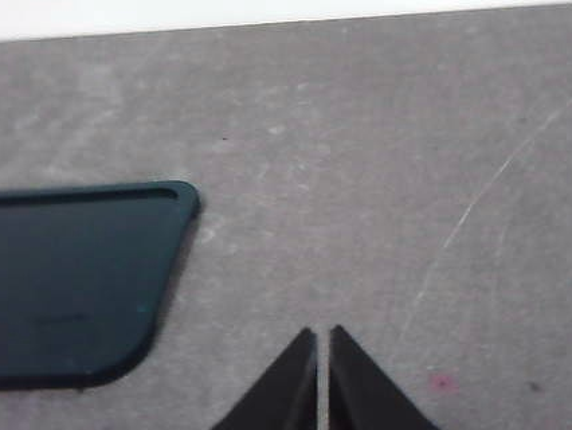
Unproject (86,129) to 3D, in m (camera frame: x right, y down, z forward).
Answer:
(-0.163, -0.070, 0.508)

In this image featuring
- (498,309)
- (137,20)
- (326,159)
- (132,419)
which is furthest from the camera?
(137,20)

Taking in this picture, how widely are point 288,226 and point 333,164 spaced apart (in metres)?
0.077

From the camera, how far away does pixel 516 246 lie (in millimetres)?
323

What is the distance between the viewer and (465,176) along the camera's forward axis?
0.387 m

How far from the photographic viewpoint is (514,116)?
448 mm

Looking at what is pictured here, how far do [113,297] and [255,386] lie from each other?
0.241m

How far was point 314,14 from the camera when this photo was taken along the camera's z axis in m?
0.683

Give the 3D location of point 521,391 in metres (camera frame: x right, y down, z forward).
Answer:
(0.097, 0.073, 0.247)

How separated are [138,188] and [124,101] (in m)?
0.176

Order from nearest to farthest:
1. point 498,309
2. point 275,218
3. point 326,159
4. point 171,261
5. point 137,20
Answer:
point 498,309 < point 171,261 < point 275,218 < point 326,159 < point 137,20

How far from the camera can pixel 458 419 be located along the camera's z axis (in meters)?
0.240

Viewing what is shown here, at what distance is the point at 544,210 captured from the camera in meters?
0.347

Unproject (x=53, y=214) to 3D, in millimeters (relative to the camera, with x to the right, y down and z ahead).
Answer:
(-149, -1, 399)

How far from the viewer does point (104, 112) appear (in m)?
0.534

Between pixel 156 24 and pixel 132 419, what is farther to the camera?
pixel 156 24

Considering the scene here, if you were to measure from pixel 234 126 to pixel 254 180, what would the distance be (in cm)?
9.0

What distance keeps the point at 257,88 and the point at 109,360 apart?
0.326 metres

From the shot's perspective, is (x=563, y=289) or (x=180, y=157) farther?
(x=180, y=157)

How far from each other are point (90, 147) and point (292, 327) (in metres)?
0.265

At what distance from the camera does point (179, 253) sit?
35.2cm

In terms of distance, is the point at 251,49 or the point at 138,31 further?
the point at 138,31

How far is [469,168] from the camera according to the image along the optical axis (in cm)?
39.4
